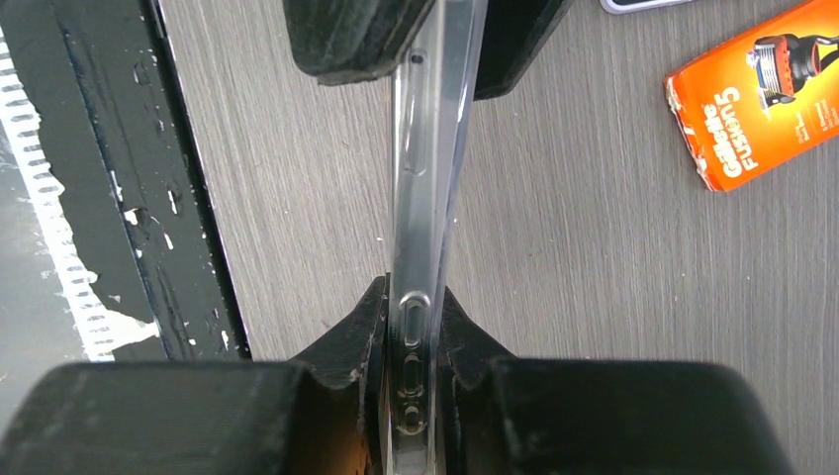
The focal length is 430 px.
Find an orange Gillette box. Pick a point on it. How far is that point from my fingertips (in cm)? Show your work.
Where the fingertips would meet: pixel (413, 287), depth ≈ 14.9 cm
Orange Gillette box: pixel (753, 96), depth ≈ 31.5 cm
Forward = object depth − fingertip depth = 31.5 − 14.9 = 16.6 cm
Right of the fingertips ≈ 25.0 cm
Down from the fingertips ≈ -12.3 cm
Total distance = √(forward² + right² + down²) = √(16.6² + 25.0² + (-12.3)²) = 32.4 cm
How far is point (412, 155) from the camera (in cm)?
7.2
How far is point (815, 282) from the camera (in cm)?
36.9
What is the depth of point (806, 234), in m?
0.36
